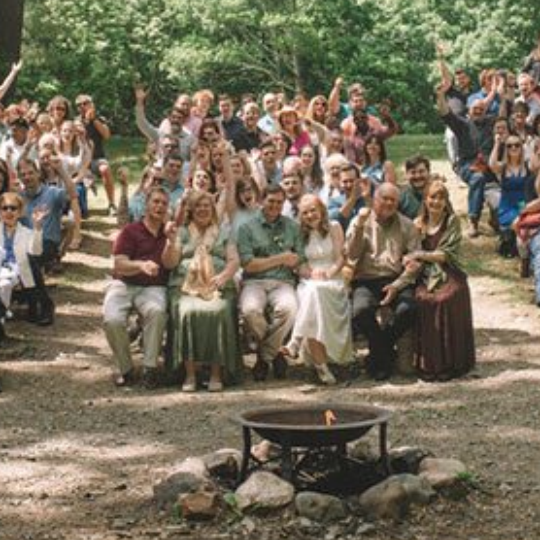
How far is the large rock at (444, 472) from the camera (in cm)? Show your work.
Opposite edges: (418, 472), (471, 477)
Real size ≈ 26.2 cm
Apparent size = sqrt((471 - 418)^2 + (477 - 472)^2) = 53 px
Focal length ≈ 1290 px
Depth = focal length * real size / apparent size = 1290 * 26.2 / 53 = 637.7 cm
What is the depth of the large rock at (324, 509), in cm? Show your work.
Opposite edges: (293, 501), (349, 514)
Real size ≈ 26.7 cm
Apparent size = sqrt((349 - 293)^2 + (514 - 501)^2) = 57 px
Depth = focal length * real size / apparent size = 1290 * 26.7 / 57 = 604.3 cm
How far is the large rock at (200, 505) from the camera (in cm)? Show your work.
Opposite edges: (176, 505), (224, 505)
Real size ≈ 21.9 cm
Apparent size = 224 - 176 = 48 px
Depth = focal length * real size / apparent size = 1290 * 21.9 / 48 = 588.6 cm
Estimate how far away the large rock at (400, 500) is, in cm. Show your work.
Opposite edges: (363, 515), (425, 480)
Real size ≈ 33.5 cm
Apparent size = sqrt((425 - 363)^2 + (515 - 480)^2) = 71 px
Depth = focal length * real size / apparent size = 1290 * 33.5 / 71 = 608.7 cm
